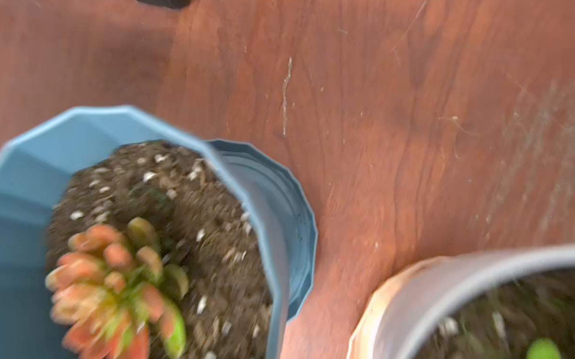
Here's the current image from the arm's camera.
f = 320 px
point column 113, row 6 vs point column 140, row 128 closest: Point column 140, row 128
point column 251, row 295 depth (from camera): 13.8 cm
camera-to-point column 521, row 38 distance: 21.7 cm
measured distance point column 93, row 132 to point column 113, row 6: 18.4 cm
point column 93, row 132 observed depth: 13.3 cm
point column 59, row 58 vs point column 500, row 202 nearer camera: Point column 500, row 202
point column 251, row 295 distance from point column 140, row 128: 8.2 cm
